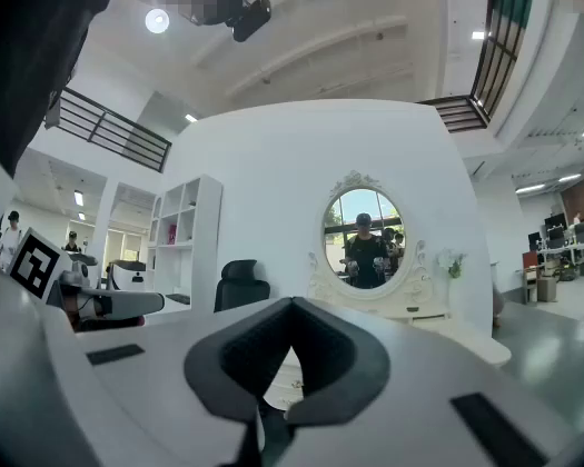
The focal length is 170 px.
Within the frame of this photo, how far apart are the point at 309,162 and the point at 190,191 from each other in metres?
1.22

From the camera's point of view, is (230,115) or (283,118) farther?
(230,115)

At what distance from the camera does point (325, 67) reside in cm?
316.5

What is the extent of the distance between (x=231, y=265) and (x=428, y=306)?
4.038 ft

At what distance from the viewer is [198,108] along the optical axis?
12.684 feet

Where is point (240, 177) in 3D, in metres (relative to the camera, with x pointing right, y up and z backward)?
(-0.466, 0.504, -1.432)

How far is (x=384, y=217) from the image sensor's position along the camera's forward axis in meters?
0.86

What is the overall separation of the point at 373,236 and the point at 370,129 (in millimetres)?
709

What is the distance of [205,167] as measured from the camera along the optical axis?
179.6 cm

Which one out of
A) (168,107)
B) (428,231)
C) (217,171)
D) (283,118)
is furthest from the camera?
(168,107)

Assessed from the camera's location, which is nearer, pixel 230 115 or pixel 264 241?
pixel 264 241

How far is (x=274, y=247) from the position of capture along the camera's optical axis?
1.14m

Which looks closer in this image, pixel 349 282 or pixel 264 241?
pixel 349 282

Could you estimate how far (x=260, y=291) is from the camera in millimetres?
1024

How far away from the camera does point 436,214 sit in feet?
2.29

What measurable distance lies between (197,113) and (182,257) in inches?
186.38

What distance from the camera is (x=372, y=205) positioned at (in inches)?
35.48

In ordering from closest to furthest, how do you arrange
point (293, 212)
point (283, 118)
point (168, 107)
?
point (293, 212), point (283, 118), point (168, 107)

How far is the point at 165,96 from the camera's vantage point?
308.5 centimetres

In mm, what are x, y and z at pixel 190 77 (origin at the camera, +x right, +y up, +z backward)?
(-2889, 4289, -3136)

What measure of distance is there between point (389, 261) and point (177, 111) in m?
6.04

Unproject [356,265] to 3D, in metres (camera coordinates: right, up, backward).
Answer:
(0.357, -0.180, -0.893)

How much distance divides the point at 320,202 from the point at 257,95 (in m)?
5.13
